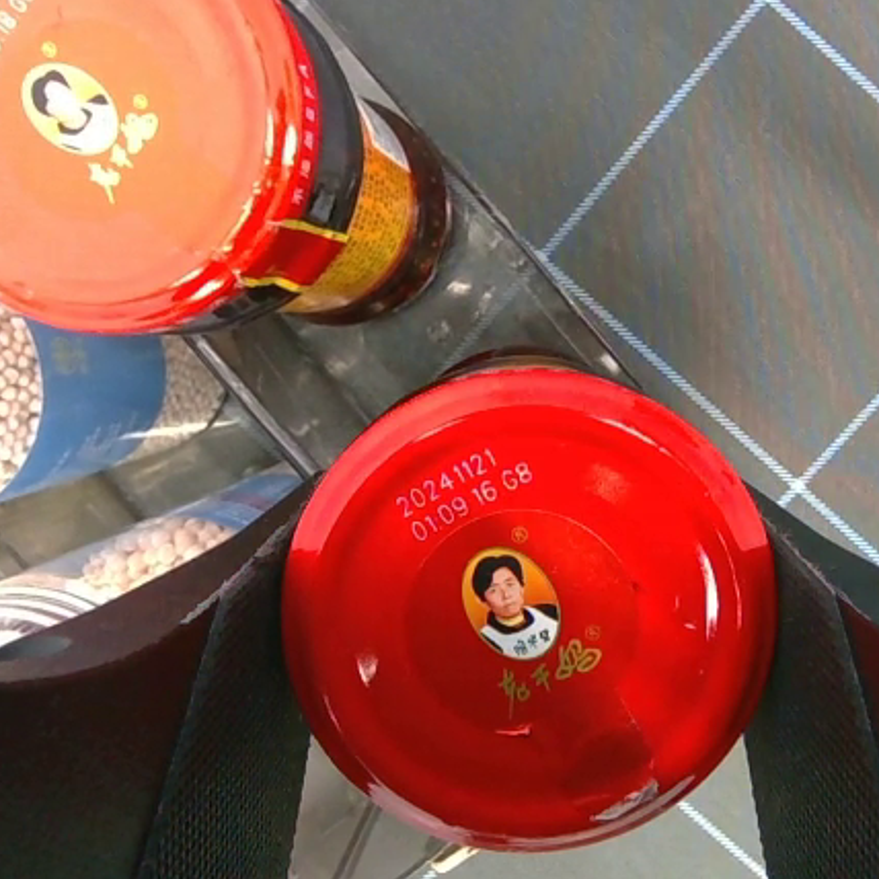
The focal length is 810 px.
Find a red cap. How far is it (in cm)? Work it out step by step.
Location: (532, 600)
Opposite edges: (284, 608), (775, 608)
Size in the image = 775 - 284 = 491 px
Physical size ≈ 6.3 cm
Depth = focal length * physical size / size in the image = 810 * 6.3 / 491 = 10.4 cm
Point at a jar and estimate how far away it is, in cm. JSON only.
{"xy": [140, 148], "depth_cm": 11.9}
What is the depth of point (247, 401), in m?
0.20
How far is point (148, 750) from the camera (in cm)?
6.8
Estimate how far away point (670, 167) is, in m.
0.25
